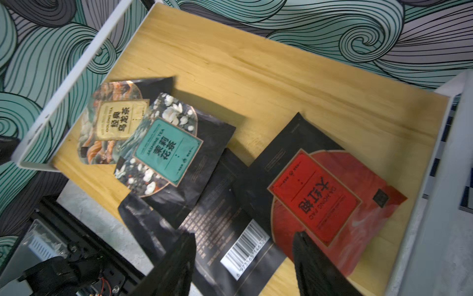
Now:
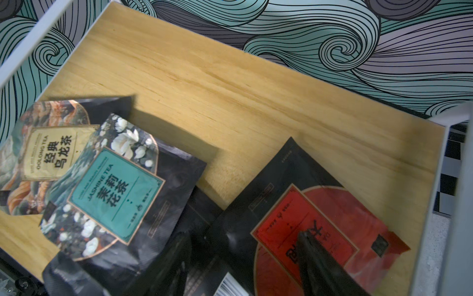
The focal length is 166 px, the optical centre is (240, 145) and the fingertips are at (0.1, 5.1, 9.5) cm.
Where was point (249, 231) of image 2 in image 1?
[265, 187]
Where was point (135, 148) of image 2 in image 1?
[180, 117]
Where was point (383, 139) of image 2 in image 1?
[388, 109]
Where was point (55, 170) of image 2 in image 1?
[119, 132]
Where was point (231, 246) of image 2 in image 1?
[251, 199]
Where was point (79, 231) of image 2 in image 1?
[142, 177]
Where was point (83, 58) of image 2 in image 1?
[135, 49]
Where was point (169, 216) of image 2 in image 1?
[207, 167]
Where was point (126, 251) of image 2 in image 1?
[176, 191]
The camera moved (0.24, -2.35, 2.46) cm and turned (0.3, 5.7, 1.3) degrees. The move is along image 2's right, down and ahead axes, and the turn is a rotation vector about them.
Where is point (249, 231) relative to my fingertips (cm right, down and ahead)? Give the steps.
In image 1: (265, 187)
Lens distortion: small
Corrected for the turn = (265, 187) rotated by (-0.3, -5.7, -1.3) degrees = (249, 187)
Parallax in y = 187 - 231 = -44 px
Pixels from centre = 187 - 145 = 42 px
Depth = (focal length * move down - pixels from centre * move ahead) / parallax = (166 * (-2.35) - 42 * 2.46) / (-44) = (-390.1 - 103.32) / (-44) = -493.42 / (-44) = 11.2 cm
Right of the camera: about 0.6 cm
Down from the camera: about 5.4 cm
From the fingertips = (right, down, depth) - fingertips = (0.6, 5.4, 11.2) - (0.1, 5.1, 9.5) = (0.5, 0.3, 1.7) cm
Would closing now pinch that exact spot? maybe
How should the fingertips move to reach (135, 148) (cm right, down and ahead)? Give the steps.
In image 1: (180, 117)
Lens distortion: small
Corrected for the turn = (180, 117) rotated by (-0.3, -5.7, -1.3) degrees = (160, 118)
Parallax in y = 118 - 148 = -30 px
Pixels from centre = 118 - 145 = -27 px
Depth = (focal length * move down - pixels from centre * move ahead) / parallax = (166 * (-2.35) - (-27) * 2.46) / (-30) = (-390.1 - (-66.42)) / (-30) = -323.68 / (-30) = 10.8 cm
Right of the camera = (x - centre x) * depth / focal length = (135 - 240) * 10.8 / 166 = -6.8 cm
Down from the camera = (y - centre y) * depth / focal length = (148 - 145) * 10.8 / 166 = 0.2 cm
From the fingertips = (right, down, depth) - fingertips = (-6.8, 0.2, 10.8) - (0.1, 5.1, 9.5) = (-6.9, -4.9, 1.3) cm
Would closing now pinch that exact spot? no
